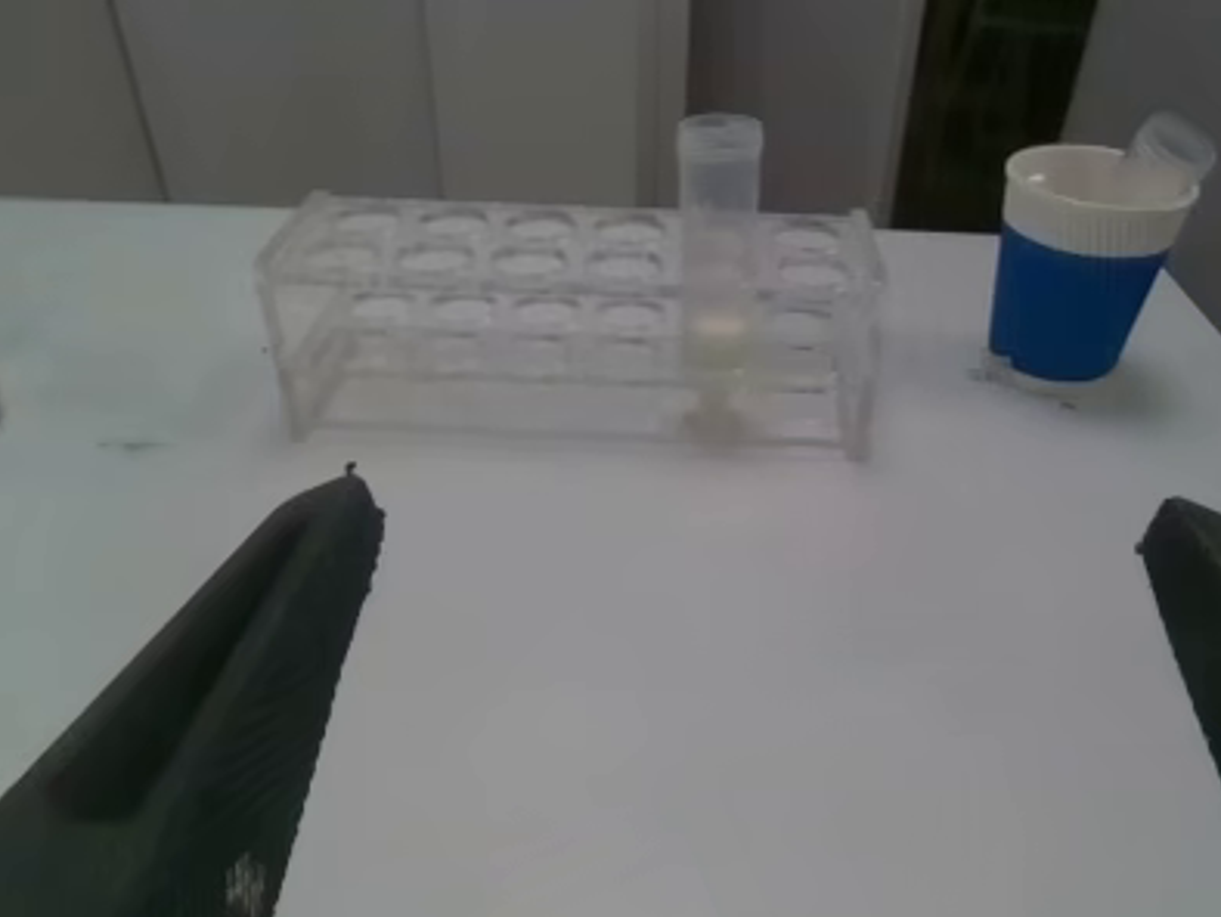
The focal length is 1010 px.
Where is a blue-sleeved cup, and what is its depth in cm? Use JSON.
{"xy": [1107, 233], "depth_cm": 40.0}
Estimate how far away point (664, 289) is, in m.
0.39
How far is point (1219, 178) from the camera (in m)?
1.44
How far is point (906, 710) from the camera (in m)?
0.31
